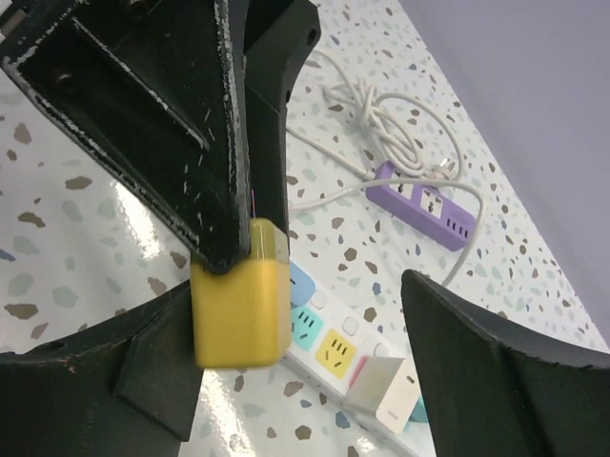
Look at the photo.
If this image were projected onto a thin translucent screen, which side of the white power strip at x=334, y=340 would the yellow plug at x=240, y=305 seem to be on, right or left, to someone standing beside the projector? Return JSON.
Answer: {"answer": "left"}
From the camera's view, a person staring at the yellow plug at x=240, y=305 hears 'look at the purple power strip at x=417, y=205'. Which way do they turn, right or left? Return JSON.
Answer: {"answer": "right"}
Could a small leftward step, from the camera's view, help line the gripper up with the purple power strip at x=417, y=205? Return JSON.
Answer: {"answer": "no"}
